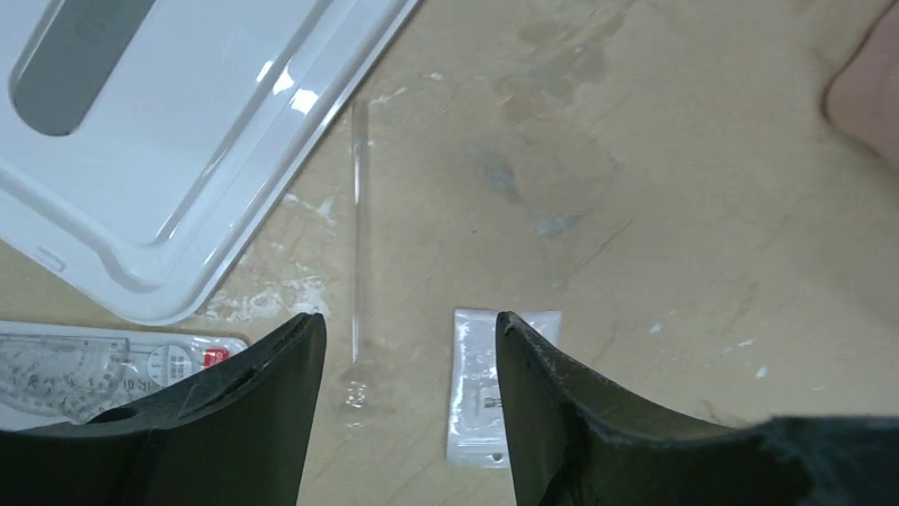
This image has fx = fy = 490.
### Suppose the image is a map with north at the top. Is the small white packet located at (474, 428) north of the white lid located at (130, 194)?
no

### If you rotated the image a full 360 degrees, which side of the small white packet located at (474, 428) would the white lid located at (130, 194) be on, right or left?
left

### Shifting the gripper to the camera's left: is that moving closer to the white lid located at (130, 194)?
yes

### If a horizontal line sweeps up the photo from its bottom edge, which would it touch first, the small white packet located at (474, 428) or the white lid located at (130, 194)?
the small white packet

